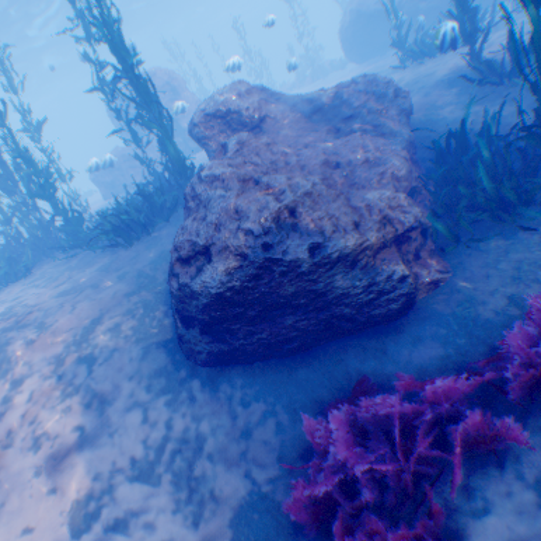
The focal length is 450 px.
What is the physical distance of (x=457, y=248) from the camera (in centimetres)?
637

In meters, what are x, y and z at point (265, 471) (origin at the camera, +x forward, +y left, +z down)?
(4.77, 0.07, 2.20)

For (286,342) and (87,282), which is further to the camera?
(87,282)

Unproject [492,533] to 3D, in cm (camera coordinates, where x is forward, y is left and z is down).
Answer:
(356, -169, 204)

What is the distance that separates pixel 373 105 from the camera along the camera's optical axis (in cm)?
848

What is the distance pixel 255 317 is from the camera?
5530mm

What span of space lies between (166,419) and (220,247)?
89.9 inches

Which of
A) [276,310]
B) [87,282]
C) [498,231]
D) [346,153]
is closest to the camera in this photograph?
[276,310]

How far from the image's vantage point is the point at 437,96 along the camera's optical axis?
972 centimetres

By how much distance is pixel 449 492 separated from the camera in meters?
3.77

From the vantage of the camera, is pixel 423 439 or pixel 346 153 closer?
pixel 423 439

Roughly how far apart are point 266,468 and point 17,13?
36.2m

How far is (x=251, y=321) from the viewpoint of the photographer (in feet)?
18.2

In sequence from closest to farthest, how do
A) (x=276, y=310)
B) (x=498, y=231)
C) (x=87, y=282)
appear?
(x=276, y=310) < (x=498, y=231) < (x=87, y=282)

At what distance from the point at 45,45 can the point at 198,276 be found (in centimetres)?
4395

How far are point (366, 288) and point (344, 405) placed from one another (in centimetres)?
142

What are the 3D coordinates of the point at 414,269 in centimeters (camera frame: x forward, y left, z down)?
(588, -175, 2)

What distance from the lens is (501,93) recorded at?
8832 millimetres

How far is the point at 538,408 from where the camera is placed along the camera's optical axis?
402 centimetres

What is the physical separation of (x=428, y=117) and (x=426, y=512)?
24.6ft

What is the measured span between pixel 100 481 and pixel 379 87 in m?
7.98

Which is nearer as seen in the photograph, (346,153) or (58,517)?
(58,517)

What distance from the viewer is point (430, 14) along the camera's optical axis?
18851mm
